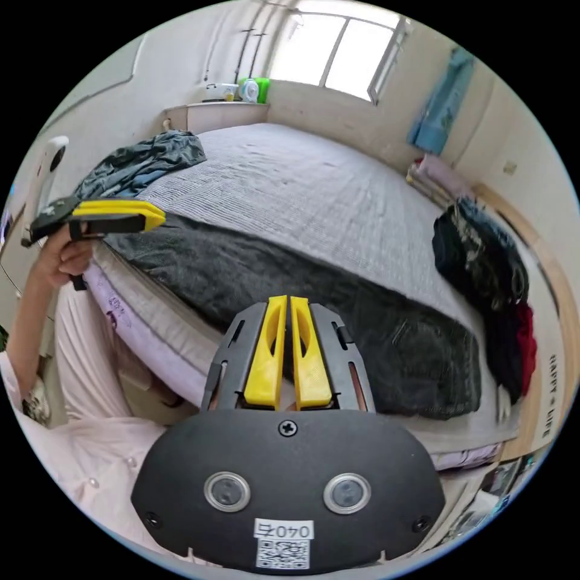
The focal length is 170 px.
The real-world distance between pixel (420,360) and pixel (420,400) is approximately eight centimetres.
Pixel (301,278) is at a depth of twenty-nine centimetres.
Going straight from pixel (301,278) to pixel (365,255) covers twenty-two centimetres.
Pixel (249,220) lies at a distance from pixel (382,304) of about thirty-five centimetres.
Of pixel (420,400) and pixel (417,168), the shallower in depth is pixel (420,400).
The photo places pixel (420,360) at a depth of twenty-five centimetres.
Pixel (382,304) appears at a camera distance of twenty-nine centimetres.
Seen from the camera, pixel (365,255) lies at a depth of forty centimetres.
